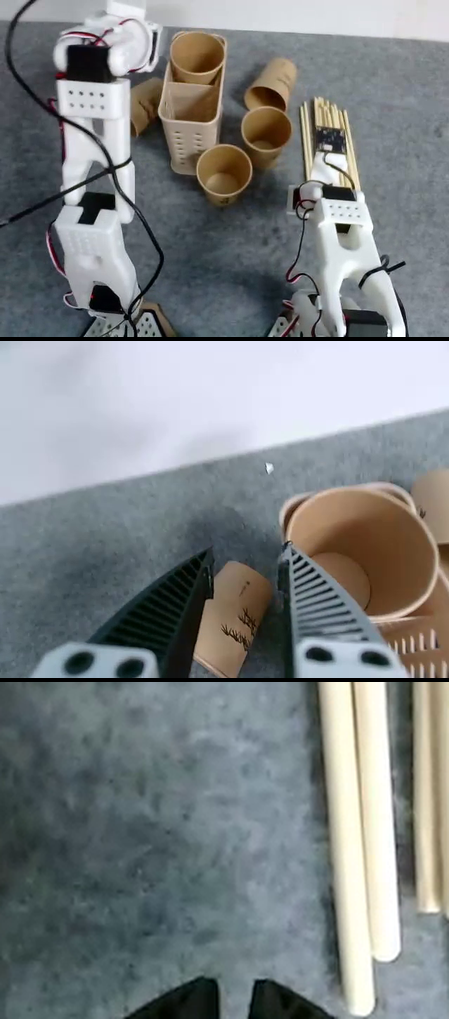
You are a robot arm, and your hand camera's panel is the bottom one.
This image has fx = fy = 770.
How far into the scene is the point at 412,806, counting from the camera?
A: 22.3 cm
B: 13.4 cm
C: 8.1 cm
B

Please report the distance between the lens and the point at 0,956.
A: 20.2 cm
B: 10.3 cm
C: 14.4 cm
C

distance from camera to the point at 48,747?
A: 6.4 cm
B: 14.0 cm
B

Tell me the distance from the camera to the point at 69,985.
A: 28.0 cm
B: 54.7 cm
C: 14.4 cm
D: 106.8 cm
C

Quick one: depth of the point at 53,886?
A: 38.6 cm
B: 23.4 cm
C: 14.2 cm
C

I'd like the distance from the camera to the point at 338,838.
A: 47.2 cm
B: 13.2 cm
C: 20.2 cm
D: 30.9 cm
B

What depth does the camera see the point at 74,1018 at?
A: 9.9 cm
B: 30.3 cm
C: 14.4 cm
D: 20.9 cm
C

